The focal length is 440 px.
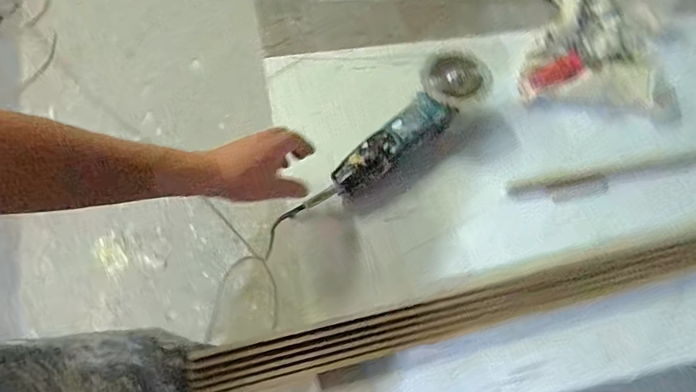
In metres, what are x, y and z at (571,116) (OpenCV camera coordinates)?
(0.365, -0.130, 0.719)

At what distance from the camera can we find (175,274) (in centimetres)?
137.4

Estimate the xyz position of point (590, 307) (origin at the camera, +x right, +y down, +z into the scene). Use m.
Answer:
(0.322, 0.149, 0.585)

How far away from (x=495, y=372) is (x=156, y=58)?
161.2 centimetres

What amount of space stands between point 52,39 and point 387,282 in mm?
1896

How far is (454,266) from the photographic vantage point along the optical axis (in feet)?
1.962

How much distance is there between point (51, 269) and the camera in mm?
1289

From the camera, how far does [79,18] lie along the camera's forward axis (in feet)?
5.728

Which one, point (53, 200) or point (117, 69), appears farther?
point (117, 69)

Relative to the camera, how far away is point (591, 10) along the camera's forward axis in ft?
2.663

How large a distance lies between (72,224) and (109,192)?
3.666ft

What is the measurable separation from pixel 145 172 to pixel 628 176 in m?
0.678

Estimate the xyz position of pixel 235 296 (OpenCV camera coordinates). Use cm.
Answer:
(-34.3, 30.7, 133.9)

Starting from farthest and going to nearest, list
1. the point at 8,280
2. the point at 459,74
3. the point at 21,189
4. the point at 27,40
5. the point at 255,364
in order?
the point at 27,40 > the point at 8,280 > the point at 459,74 > the point at 255,364 > the point at 21,189

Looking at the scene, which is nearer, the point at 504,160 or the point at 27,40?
the point at 504,160

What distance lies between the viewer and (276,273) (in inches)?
52.89

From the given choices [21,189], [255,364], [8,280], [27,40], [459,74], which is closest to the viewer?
[21,189]

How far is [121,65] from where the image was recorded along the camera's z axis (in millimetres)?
1842

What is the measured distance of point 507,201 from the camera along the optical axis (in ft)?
2.151

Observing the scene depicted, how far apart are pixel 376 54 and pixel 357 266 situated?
379mm

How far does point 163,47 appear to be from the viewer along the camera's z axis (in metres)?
1.668

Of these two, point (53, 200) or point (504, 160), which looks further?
point (504, 160)

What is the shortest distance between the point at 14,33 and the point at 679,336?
2.293m
